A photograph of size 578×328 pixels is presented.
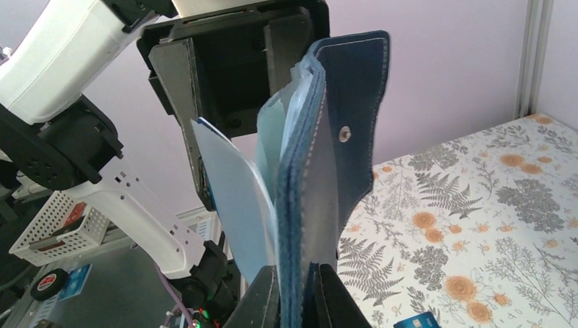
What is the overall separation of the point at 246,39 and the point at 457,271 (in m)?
0.503

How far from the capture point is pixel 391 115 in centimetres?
73.6

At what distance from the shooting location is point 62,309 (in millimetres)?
695

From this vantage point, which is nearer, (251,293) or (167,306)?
(251,293)

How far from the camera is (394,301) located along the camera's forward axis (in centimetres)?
48.9

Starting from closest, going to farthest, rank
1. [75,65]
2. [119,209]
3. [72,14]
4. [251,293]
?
[251,293], [72,14], [75,65], [119,209]

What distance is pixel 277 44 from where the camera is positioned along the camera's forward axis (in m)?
0.143

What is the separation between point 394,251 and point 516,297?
18.6 cm

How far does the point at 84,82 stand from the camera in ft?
0.983

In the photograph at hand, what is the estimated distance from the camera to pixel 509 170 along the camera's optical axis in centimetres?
61.9

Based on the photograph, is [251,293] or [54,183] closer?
[251,293]

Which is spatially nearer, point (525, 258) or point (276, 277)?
point (276, 277)

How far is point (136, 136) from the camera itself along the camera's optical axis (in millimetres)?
708

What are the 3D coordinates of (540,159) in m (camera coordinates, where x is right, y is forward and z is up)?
(0.504, 0.615, 0.008)

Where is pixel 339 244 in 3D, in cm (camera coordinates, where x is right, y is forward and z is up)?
(9.9, 61.0, -15.7)

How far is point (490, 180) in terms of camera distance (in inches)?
24.18

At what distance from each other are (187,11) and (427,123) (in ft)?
2.312

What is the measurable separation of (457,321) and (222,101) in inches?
18.15

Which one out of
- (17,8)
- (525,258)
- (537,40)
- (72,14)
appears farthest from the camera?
(537,40)

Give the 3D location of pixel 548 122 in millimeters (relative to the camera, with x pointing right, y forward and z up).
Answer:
(581, 689, 93)

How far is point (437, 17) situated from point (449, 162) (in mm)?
304

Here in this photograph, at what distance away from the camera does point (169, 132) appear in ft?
2.335

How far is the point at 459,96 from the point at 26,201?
1.511 meters
